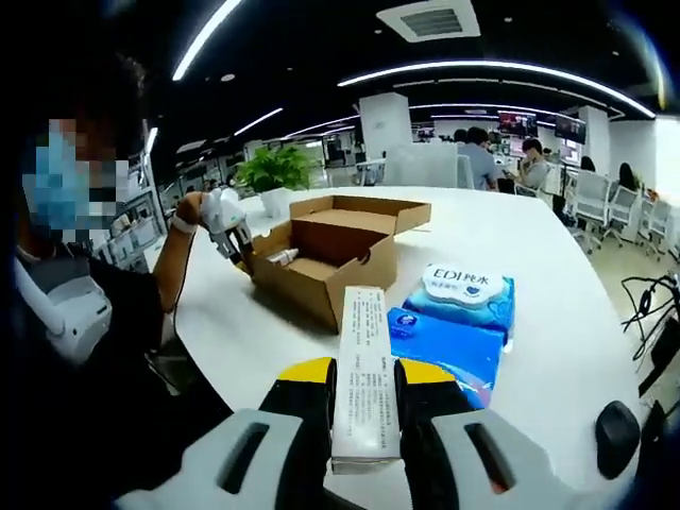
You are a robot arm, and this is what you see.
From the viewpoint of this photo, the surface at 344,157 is 5.31 m away.
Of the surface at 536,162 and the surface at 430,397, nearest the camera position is the surface at 430,397.
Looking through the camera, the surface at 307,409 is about 0.06 m away.
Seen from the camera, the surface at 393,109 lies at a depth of 4.63 m.
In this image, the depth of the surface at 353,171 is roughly 5.29 m.
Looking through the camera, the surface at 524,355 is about 0.21 m away.
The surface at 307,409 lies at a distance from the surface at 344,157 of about 5.89 m.
